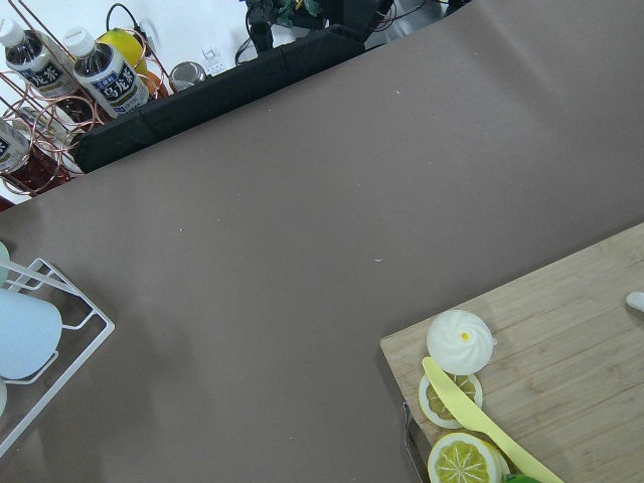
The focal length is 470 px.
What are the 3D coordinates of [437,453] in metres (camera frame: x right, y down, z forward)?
(0.099, 0.181, 0.406)

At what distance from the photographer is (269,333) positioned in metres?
0.495

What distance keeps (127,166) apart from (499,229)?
45.3 centimetres

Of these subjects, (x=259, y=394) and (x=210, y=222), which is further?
(x=210, y=222)

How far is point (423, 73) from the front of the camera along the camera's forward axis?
1.918 feet

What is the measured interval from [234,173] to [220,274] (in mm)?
127

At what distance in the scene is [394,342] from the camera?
1.508ft

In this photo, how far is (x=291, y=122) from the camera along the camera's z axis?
0.584 meters

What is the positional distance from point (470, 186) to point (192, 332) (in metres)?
0.346

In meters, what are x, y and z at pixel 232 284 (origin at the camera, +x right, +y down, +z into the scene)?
(-0.099, 0.044, 0.519)

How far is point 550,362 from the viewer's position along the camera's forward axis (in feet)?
1.435

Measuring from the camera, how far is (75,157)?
0.614m

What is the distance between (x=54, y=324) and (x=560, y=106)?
0.587m

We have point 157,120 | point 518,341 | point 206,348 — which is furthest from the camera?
point 157,120

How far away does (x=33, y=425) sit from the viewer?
491 mm

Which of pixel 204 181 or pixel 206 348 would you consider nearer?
pixel 206 348

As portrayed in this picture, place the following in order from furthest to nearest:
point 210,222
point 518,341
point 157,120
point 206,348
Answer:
point 157,120 → point 210,222 → point 206,348 → point 518,341

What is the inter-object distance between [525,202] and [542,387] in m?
0.196

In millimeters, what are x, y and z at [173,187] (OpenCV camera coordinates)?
(-182, -69, 572)

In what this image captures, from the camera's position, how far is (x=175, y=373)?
1.613ft

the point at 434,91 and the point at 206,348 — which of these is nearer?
the point at 206,348

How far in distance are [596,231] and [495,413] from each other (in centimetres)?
22.0

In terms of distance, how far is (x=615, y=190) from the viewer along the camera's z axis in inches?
19.79
